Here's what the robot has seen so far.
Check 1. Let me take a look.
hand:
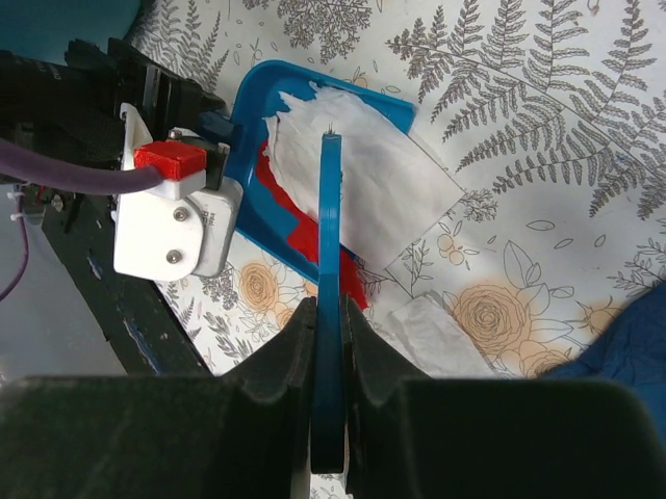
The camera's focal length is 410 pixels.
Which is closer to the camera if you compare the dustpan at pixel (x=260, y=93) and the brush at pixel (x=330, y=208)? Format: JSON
{"value": "brush"}
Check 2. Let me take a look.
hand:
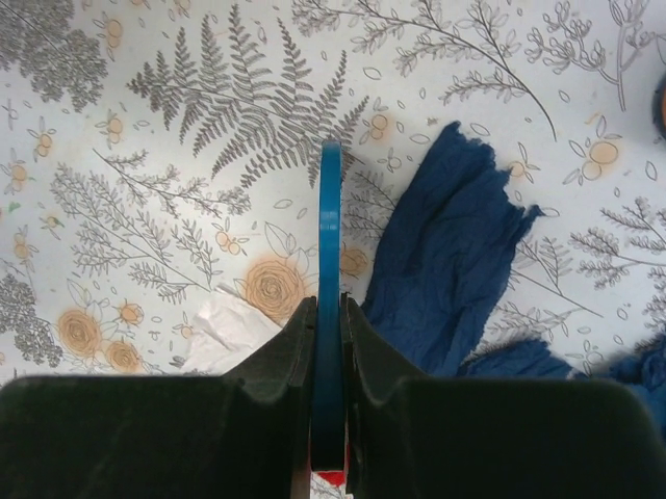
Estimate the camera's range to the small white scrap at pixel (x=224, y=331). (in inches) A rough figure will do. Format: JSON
{"value_in": 11}
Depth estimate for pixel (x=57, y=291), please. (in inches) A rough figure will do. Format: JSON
{"value_in": 12}
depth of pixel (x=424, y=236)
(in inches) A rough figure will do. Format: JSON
{"value_in": 9}
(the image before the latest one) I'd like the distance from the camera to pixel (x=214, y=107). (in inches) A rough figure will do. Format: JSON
{"value_in": 11}
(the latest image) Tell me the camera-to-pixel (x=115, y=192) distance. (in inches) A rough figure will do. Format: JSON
{"value_in": 11}
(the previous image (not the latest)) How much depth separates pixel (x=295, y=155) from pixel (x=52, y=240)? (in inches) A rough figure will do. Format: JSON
{"value_in": 9}
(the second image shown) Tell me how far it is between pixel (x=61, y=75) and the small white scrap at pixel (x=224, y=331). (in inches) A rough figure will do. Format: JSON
{"value_in": 8}
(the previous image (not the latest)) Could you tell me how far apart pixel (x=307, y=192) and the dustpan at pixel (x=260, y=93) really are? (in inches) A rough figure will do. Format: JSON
{"value_in": 3}
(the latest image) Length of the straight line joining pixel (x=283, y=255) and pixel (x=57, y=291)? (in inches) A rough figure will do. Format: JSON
{"value_in": 8}
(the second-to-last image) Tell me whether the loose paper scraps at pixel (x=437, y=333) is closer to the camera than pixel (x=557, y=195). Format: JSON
{"value": false}
